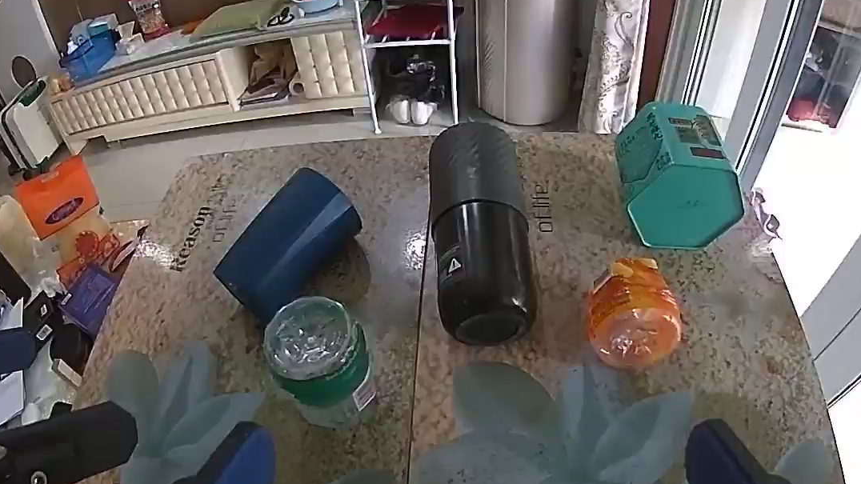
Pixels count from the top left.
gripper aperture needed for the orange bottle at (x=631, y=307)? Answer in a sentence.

Measured across, the orange bottle at (x=631, y=307) comes to 6.5 cm.

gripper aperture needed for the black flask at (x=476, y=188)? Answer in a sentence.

Measured across, the black flask at (x=476, y=188) comes to 6.9 cm.

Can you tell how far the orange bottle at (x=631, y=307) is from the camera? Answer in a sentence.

Seen from the camera, the orange bottle at (x=631, y=307) lies at a depth of 30.2 cm.

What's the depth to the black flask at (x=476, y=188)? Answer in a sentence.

From where the picture was taken, the black flask at (x=476, y=188) is about 35.6 cm away.

